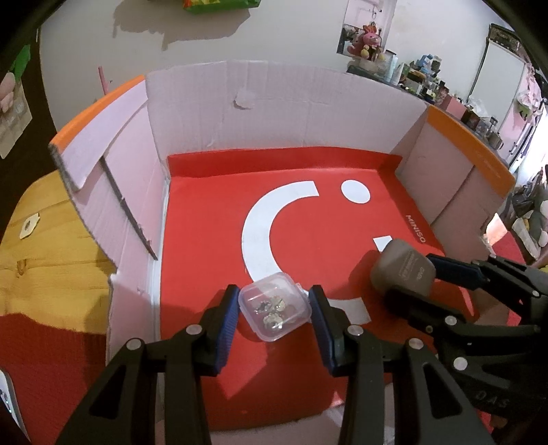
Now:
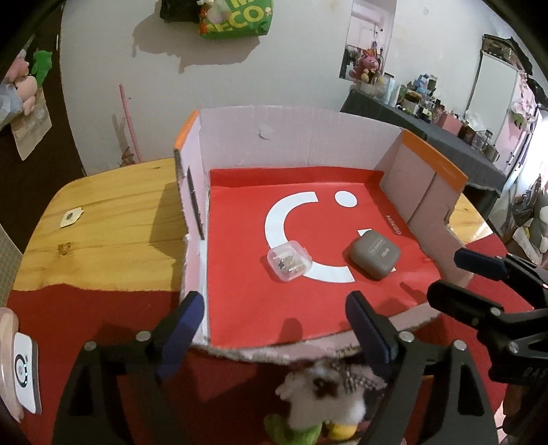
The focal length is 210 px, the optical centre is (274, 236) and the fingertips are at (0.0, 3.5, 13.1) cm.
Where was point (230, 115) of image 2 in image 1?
[193, 75]
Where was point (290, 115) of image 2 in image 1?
[280, 75]
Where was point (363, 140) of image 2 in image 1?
[377, 114]
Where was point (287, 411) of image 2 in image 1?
out of view
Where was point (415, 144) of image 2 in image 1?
[445, 126]
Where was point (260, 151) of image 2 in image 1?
[238, 126]
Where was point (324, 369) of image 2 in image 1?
out of view
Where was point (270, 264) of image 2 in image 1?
[244, 314]
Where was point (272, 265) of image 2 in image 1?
[247, 315]
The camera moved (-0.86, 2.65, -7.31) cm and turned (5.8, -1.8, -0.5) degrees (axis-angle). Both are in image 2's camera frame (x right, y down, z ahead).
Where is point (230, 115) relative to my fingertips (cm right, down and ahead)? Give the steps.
In image 1: (193, 75)
Lens distortion: too large to triangulate
Estimated depth ≈ 19.9 cm
Right of the camera ≈ -4.8 cm
Down from the camera ≈ -13.3 cm
Offset = (right, down, depth) − fingertips = (-4.8, -13.3, 19.9) − (0.0, 3.5, 13.1) = (-4.8, -16.8, 6.8) cm
Would closing now pinch that exact spot? no
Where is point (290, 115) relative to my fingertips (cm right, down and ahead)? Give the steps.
In image 1: (280, 75)
Lens distortion: too large to triangulate
Estimated depth ≈ 21.5 cm
Right of the camera ≈ 1.9 cm
Down from the camera ≈ -14.1 cm
Offset = (right, down, depth) − fingertips = (1.9, -14.1, 21.5) − (0.0, 3.5, 13.1) = (1.9, -17.6, 8.4) cm
Would closing now pinch that exact spot? no
